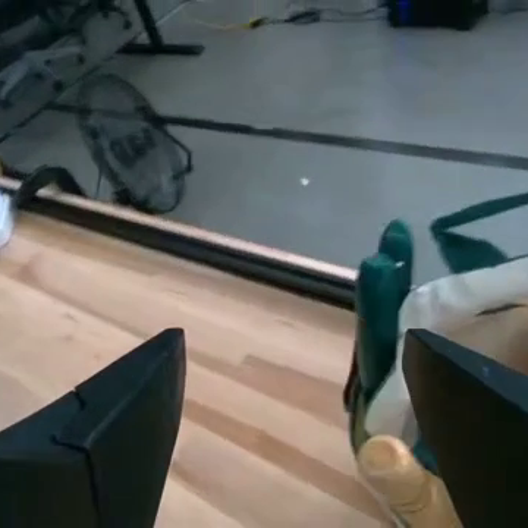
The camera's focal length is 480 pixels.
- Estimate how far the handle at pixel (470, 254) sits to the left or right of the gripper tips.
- Right: 9.6 centimeters
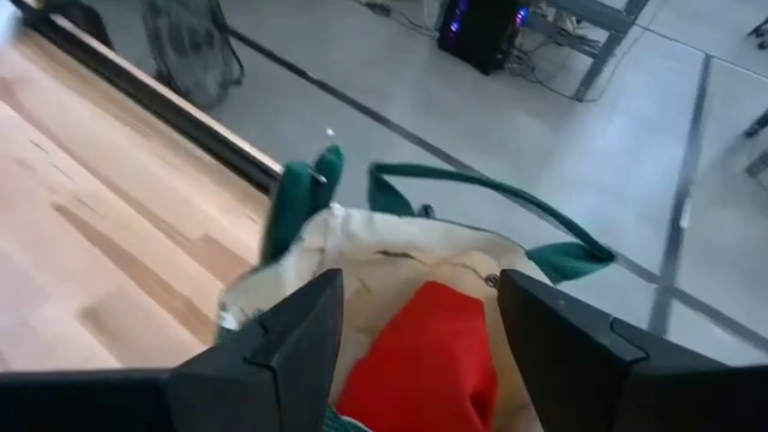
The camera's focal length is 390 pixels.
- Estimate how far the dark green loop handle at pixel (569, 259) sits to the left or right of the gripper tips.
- Right: 9.2 centimeters
